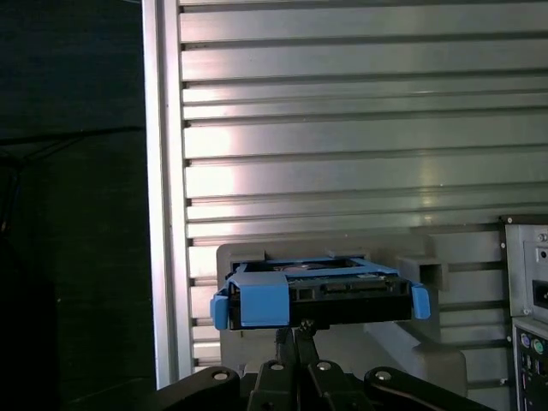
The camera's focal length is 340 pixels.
From the viewpoint of this photo, the surface at column 494, row 286 is 34.3 cm away.
Measured from the camera, the surface at column 224, row 179 is 34.1 cm away.
In camera coordinates, the surface at column 114, row 228 has a depth of 113.3 cm.
The depth of the surface at column 64, row 16 is 116.2 cm.
Between the surface at column 34, row 204 and the surface at column 186, row 299, the one closer to the camera is the surface at column 186, row 299.
A string stretched from the surface at column 186, row 299 to the surface at column 34, row 204 would measure 108.0 cm.
Looking through the camera, the surface at column 38, row 257 is about 112.5 cm away.
